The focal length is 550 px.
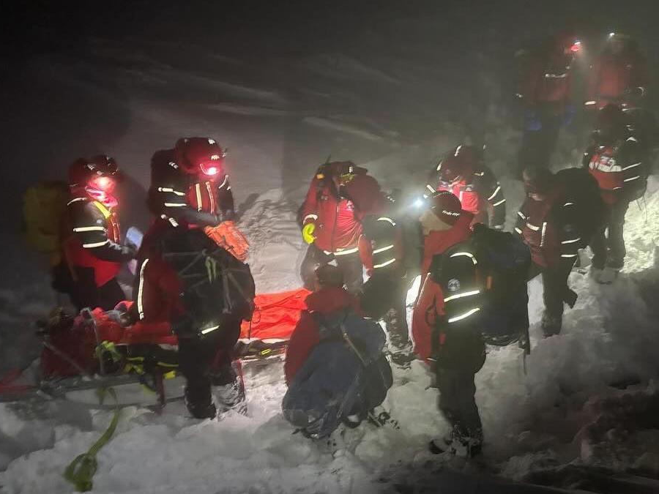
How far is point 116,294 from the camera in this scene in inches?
217

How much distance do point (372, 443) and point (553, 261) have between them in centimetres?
232

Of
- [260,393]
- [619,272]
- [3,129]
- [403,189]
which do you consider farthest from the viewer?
[3,129]

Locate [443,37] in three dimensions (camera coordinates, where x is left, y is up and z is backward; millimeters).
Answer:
(-3162, 5804, -14962)

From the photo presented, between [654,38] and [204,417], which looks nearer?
[204,417]

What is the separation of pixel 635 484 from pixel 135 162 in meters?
7.75

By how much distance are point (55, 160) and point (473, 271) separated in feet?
24.7

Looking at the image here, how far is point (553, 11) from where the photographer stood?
15056 mm

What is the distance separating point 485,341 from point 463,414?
54 cm

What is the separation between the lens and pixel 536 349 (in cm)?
483

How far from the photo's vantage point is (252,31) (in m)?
16.4

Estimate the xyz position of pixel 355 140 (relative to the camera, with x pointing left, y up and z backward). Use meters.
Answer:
(-0.48, 1.91, -9.84)

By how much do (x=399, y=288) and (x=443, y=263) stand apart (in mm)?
1271

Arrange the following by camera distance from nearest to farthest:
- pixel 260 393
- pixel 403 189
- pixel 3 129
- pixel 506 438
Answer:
pixel 506 438 < pixel 260 393 < pixel 403 189 < pixel 3 129

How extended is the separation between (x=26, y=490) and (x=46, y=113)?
342 inches

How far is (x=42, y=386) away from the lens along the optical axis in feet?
13.3

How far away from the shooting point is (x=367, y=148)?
952cm

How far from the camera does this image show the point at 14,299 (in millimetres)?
6359

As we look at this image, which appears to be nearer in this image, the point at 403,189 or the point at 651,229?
the point at 651,229

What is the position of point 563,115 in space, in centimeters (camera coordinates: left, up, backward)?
(-339, 191, -769)

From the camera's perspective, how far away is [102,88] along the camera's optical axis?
37.7ft

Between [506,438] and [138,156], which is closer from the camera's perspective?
[506,438]

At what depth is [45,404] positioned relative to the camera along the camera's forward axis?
4057mm
